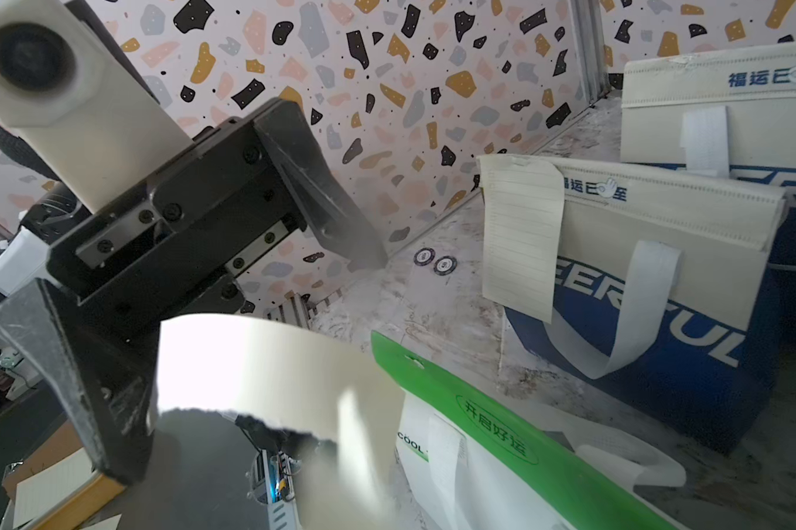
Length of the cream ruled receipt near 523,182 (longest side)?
It's about 5.4 inches long.
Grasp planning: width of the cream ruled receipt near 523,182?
About 2.6 inches, judging by the image.
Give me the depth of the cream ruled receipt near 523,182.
The cream ruled receipt near 523,182 sits about 13.0 inches away.
